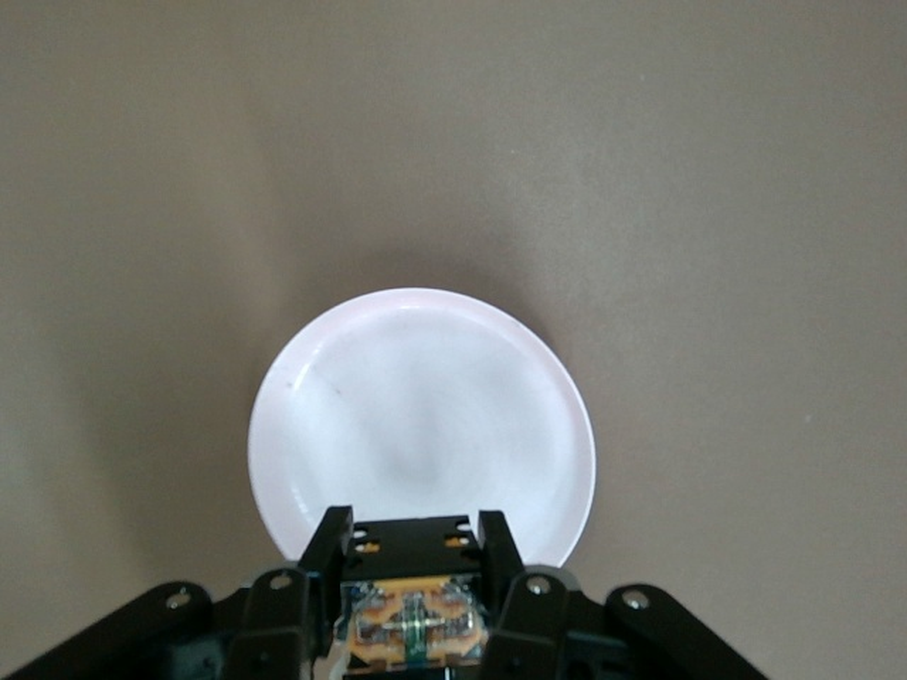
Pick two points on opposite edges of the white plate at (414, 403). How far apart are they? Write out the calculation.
Real size: about 18.1 cm
Edges: (252, 420), (590, 429)
Size in pixels = sqrt((590 - 252)^2 + (429 - 420)^2) = 338 px
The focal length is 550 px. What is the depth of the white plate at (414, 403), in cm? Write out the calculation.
Distance from the camera = focal length * real size / size in pixels = 550 * 18.1 / 338 = 29.5 cm
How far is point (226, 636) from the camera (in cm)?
10.6
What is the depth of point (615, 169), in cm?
27.8
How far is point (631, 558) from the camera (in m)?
0.299
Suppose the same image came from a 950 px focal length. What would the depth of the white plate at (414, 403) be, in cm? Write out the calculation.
Distance from the camera = focal length * real size / size in pixels = 950 * 18.1 / 338 = 50.9 cm
